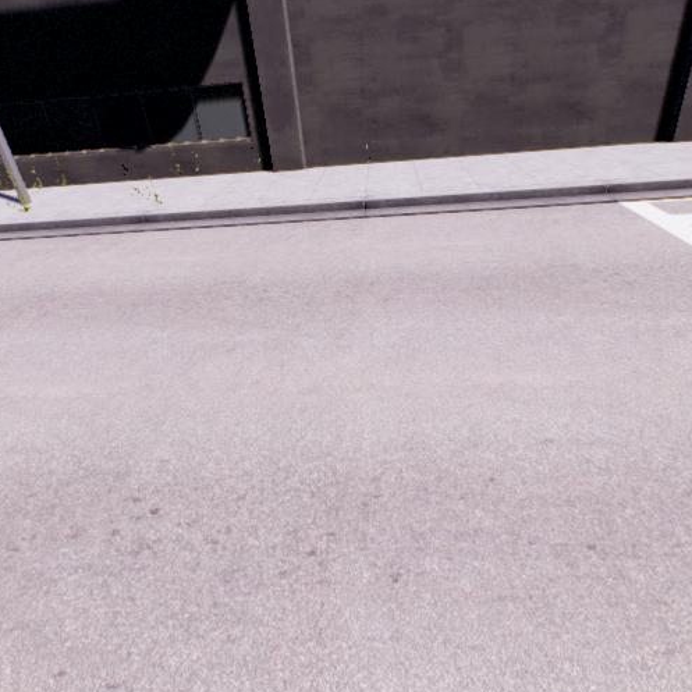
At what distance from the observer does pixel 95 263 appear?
323 inches

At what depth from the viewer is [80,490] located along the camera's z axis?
3757mm

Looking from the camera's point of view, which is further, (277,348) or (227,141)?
(227,141)

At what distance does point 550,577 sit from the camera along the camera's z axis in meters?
2.87

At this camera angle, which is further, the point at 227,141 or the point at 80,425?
the point at 227,141

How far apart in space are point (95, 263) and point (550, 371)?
7889 millimetres

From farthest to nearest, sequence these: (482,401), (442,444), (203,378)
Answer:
(203,378) > (482,401) > (442,444)

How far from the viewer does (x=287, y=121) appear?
469 inches

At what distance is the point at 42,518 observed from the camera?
3562mm

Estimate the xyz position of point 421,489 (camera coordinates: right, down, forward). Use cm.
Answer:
(57, 107, 348)

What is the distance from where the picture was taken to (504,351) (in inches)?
191

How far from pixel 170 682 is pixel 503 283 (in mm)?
5488

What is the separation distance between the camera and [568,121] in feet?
38.3

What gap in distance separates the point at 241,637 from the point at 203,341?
11.5ft

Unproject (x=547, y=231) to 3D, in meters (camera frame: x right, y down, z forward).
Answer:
(3.54, -2.03, 7.66)

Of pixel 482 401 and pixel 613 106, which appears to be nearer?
pixel 482 401

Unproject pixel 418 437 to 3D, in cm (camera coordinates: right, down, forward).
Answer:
(62, 77, 392)

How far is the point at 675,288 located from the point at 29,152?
1664 cm

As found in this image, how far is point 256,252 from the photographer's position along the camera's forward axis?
800cm

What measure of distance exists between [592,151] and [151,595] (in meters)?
13.5

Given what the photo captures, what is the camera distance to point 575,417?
3.96m

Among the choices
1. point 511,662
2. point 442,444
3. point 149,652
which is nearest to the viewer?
point 511,662

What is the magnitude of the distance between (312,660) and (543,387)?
2.99 meters
